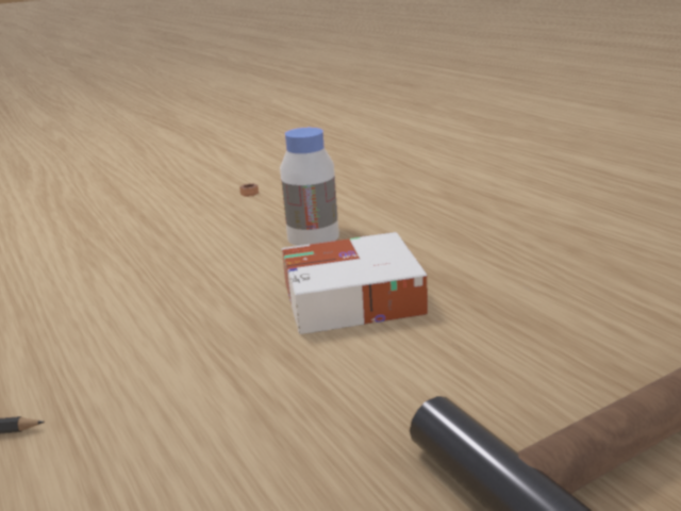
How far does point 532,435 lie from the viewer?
33.6 centimetres

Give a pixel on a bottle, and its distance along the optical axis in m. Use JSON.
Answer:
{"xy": [309, 188], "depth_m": 0.541}

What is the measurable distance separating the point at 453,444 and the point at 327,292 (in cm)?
15.2

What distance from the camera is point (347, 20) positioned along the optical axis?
2.097m

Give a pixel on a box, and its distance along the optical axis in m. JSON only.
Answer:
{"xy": [353, 282], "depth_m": 0.433}

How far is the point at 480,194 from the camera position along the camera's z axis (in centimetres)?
64.7

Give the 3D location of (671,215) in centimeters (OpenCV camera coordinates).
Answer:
(27.4, -3.3, 57.1)

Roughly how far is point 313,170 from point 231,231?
0.357 feet

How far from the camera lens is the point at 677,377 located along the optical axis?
32.8cm

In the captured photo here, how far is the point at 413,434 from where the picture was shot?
1.055 feet

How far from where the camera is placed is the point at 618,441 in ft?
0.978

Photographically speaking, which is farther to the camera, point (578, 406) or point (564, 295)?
point (564, 295)

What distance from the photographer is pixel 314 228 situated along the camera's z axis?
555 millimetres

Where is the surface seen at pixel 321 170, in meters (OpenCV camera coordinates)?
(-0.015, -0.066, 0.540)

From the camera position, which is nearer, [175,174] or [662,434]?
[662,434]

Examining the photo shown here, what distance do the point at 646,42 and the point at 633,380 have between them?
1.212 metres

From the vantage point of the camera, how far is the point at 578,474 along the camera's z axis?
286 millimetres

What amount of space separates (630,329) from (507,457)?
17.3 cm

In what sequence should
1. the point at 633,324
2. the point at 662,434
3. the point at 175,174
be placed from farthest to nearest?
the point at 175,174
the point at 633,324
the point at 662,434
